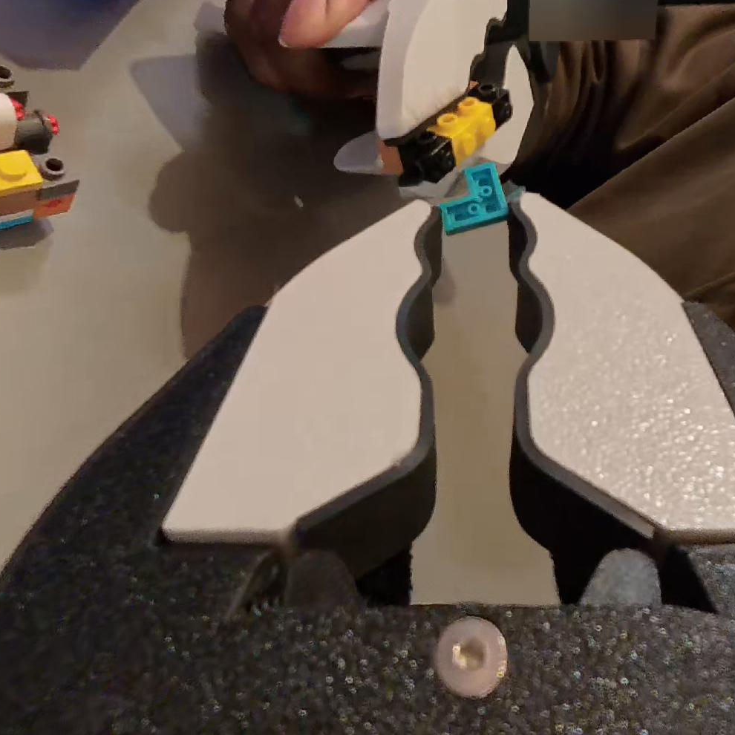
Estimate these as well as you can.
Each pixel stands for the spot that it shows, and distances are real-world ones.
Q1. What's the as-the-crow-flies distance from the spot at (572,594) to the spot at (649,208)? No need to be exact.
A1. I'd say 23cm.

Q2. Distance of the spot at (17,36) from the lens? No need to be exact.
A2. The depth is 17cm.

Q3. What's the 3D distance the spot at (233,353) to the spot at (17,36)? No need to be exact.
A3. Estimated: 15cm.

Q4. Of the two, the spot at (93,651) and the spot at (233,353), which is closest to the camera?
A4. I'd say the spot at (93,651).

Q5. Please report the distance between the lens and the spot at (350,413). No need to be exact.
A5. Approximately 8cm.

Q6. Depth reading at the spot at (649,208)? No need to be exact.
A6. The spot at (649,208) sits about 34cm away.

